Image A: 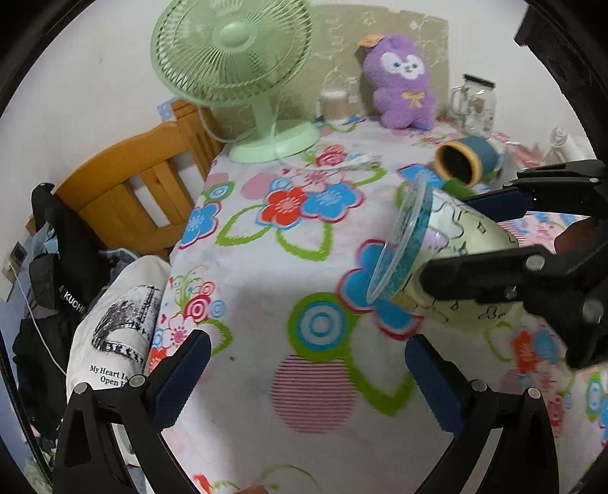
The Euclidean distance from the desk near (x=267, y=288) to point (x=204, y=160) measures 41 centimetres.
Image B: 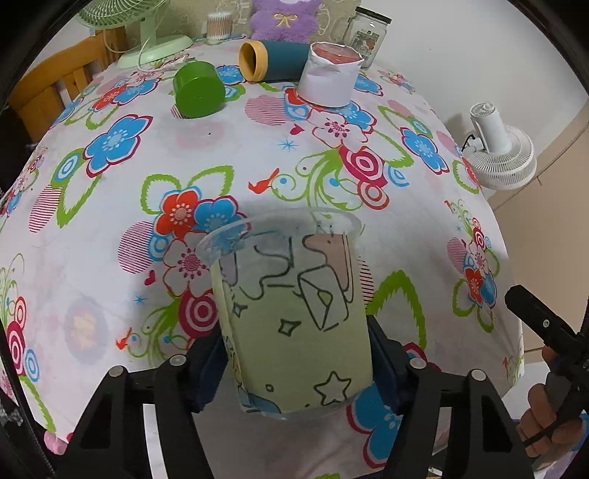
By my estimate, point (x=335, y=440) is 11 centimetres from the camera.
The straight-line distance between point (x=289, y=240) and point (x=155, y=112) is 24 centimetres.
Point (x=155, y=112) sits 18 centimetres from the camera.
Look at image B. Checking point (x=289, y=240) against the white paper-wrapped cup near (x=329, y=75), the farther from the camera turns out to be the white paper-wrapped cup near (x=329, y=75).
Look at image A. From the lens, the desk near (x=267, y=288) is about 20 centimetres away.
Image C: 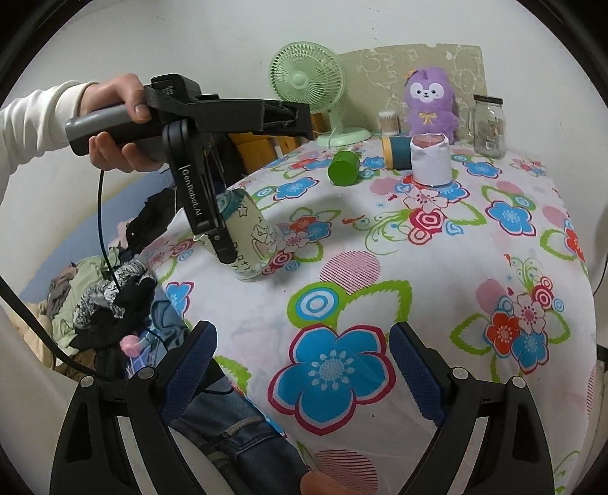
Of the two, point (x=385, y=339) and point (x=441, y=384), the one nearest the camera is point (x=441, y=384).
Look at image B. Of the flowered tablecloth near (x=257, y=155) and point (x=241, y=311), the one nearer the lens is point (x=241, y=311).
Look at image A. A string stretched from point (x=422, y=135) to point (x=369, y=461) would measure 49 centimetres.
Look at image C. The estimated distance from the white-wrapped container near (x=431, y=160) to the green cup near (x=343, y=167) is 14 centimetres.
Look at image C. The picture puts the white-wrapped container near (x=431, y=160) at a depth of 29 centimetres.
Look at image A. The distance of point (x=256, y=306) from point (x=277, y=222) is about 10 centimetres.
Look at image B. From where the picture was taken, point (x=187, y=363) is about 7 centimetres away.
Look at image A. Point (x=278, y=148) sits 35 centimetres from the camera.
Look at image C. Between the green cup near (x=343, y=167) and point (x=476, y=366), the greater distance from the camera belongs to the green cup near (x=343, y=167).
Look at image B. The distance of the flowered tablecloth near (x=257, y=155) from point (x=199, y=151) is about 5 centimetres.
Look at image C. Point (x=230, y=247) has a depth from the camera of 20 centimetres.
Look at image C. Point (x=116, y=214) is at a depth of 108 centimetres.
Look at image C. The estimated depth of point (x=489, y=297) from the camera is 16 centimetres.
